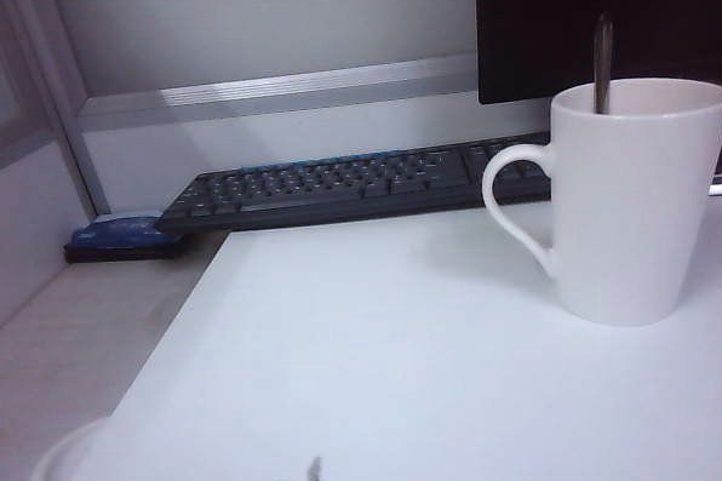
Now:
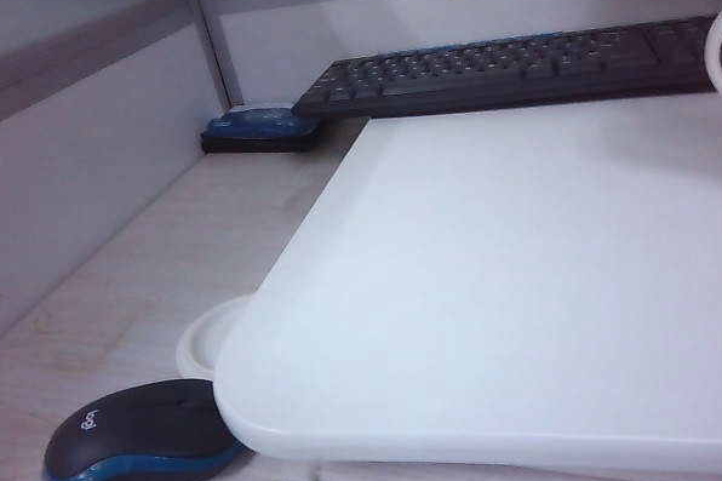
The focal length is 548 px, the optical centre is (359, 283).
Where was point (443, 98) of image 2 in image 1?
[295, 214]
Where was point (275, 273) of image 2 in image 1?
[128, 399]
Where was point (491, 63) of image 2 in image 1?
[337, 181]
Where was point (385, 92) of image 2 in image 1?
[243, 208]
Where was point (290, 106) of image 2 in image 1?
[156, 215]
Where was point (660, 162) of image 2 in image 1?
[469, 272]
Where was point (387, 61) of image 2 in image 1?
[247, 176]
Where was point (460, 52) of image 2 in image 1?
[312, 169]
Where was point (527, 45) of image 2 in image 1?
[368, 163]
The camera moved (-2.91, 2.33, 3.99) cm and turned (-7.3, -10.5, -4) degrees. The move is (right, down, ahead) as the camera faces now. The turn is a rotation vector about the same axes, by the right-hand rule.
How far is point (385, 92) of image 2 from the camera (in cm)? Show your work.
In image 1: (243, 208)
Lens distortion: small
Corrected for the turn = (243, 208) rotated by (7.3, 10.5, 4) degrees = (351, 133)
Disparity in y = 133 - 92 = 41 px
Pixels from centre = 133 - 283 = -150 px
Depth = (focal length * move down - pixels from centre * move ahead) / disparity = (548 * 2.33 - (-150) * 3.99) / 41 = (1276.84 - (-598.5)) / 41 = 1875.34 / 41 = 45.7 cm
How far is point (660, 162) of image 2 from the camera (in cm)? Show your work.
In image 1: (469, 272)
Lens distortion: small
Corrected for the turn = (469, 272) rotated by (7.3, 10.5, 4) degrees = (584, 211)
Disparity in x = 584 - 660 = -76 px
Pixels from centre = 584 - 359 = 225 px
Depth = (focal length * move right - pixels from centre * move ahead) / disparity = (548 * (-2.91) - 225 * 3.99) / (-76) = (-1594.68 - 897.75) / (-76) = -2492.43 / (-76) = 32.8 cm
